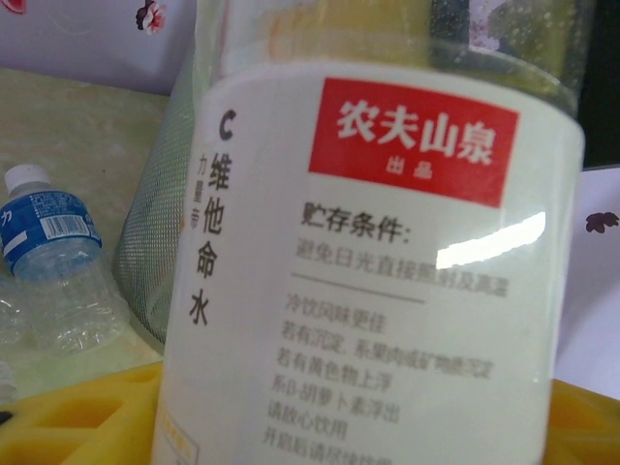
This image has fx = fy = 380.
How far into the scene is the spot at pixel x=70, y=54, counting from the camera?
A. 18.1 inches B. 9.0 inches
A
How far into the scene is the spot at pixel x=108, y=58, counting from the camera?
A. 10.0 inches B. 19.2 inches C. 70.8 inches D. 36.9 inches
B
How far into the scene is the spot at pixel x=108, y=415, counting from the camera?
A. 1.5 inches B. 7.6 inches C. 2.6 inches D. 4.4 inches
C
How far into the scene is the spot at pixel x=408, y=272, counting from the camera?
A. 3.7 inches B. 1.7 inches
B
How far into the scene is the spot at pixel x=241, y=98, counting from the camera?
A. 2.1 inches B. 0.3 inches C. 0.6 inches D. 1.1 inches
A
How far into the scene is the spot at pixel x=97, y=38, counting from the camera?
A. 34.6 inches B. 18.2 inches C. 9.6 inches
B
